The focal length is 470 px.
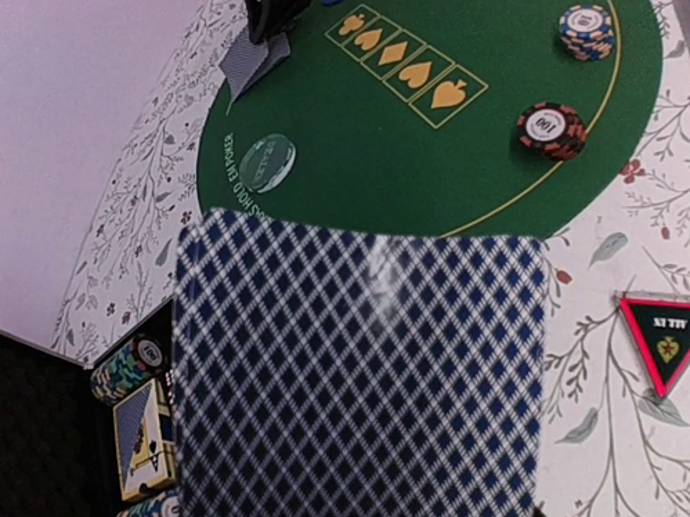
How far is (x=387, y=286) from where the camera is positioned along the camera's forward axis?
7.3 centimetres

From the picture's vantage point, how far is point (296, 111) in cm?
44.9

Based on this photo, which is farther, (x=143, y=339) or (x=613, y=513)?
(x=143, y=339)

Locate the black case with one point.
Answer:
(6, 427)

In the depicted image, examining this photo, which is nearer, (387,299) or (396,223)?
(387,299)

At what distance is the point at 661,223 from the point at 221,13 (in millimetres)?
696

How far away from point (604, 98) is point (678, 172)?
0.078 metres

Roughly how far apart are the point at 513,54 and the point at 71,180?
57.1 cm

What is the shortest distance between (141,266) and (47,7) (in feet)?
1.363

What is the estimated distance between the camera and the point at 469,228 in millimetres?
304

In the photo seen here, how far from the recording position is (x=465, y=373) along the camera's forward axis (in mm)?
70

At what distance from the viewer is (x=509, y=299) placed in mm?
73

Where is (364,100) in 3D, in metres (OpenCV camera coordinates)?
(0.017, -0.141, 0.405)

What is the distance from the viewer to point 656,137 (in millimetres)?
257

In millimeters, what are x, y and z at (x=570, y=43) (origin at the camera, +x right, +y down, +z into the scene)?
(167, -162, 300)

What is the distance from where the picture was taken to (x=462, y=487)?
6.5 centimetres

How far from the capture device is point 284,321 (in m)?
0.070

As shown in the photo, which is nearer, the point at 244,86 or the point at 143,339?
the point at 143,339
